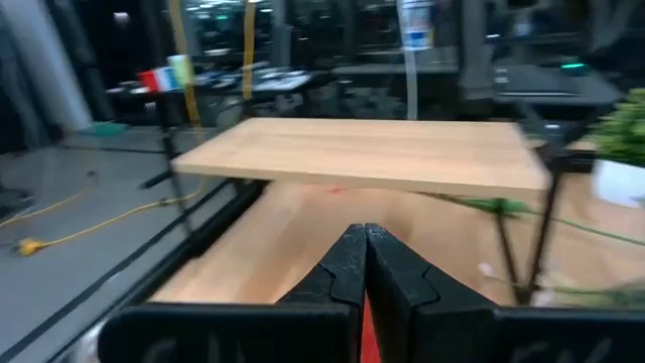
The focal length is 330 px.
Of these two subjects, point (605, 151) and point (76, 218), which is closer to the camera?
point (605, 151)

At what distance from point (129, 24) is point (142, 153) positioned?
1.39 meters

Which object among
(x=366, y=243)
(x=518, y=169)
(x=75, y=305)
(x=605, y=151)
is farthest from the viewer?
(x=75, y=305)

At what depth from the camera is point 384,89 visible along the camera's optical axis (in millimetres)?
1029

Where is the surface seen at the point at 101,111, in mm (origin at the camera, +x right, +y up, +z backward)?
(-2741, 895, -3948)

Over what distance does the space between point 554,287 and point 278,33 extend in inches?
119.64

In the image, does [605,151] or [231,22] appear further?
[231,22]

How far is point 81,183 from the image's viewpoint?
287.5 cm

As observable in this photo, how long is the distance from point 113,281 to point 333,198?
1654 millimetres

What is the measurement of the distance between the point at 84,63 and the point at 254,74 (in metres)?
2.64

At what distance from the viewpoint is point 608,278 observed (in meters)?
0.37

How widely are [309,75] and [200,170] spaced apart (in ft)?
6.51

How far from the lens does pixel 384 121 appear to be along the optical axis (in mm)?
474

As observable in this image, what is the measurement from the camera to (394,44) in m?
1.07

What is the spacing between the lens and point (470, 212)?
20.38 inches

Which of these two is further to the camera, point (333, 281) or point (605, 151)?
point (605, 151)

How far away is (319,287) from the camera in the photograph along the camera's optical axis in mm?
64

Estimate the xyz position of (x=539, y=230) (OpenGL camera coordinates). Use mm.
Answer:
(187, -40, -283)

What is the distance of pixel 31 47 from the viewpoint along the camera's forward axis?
3.32 m

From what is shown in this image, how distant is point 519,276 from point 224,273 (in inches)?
14.38

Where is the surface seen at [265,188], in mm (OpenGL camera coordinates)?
(-118, -7, -642)

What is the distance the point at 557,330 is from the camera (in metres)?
0.03

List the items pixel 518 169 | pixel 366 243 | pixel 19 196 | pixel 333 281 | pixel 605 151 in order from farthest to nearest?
pixel 19 196 > pixel 605 151 > pixel 518 169 > pixel 366 243 > pixel 333 281
